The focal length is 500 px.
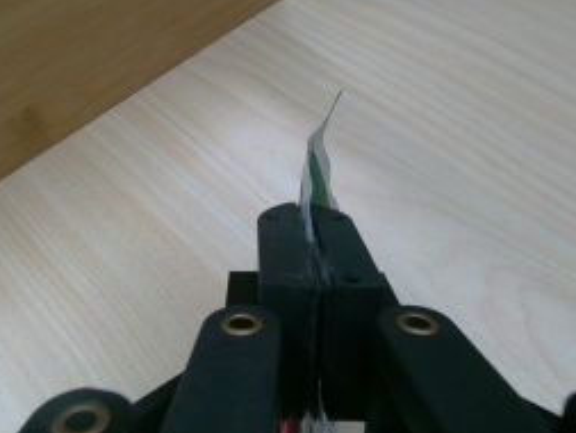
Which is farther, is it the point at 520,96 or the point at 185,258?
the point at 520,96

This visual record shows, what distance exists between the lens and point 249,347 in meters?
0.067

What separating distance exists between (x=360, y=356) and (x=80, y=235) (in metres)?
0.132

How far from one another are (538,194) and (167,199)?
0.469ft

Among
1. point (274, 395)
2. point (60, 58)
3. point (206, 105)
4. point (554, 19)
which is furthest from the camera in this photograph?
point (554, 19)

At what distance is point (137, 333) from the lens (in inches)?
6.26

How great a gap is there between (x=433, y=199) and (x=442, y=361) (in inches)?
5.34

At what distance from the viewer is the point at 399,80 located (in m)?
0.229

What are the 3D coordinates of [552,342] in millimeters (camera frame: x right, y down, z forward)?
(85, 41, 164)

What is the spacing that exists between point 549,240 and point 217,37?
0.169 metres

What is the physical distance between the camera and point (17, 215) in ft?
0.594

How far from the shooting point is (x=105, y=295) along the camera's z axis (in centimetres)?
16.6

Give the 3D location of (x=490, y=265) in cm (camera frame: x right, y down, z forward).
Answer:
(7.1, 1.7, 17.9)

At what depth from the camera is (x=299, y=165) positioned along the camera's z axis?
20.0 cm

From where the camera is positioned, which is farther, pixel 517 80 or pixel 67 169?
pixel 517 80

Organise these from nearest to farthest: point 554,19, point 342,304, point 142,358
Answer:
point 342,304, point 142,358, point 554,19

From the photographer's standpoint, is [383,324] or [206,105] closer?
[383,324]

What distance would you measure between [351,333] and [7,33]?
0.495 feet

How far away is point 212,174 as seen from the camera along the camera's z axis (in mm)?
196

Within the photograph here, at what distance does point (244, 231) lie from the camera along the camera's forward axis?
182 millimetres

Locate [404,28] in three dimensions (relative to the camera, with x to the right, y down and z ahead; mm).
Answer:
(57, -94, 249)

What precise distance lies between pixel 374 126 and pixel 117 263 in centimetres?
11.9

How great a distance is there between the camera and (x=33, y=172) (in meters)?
0.192
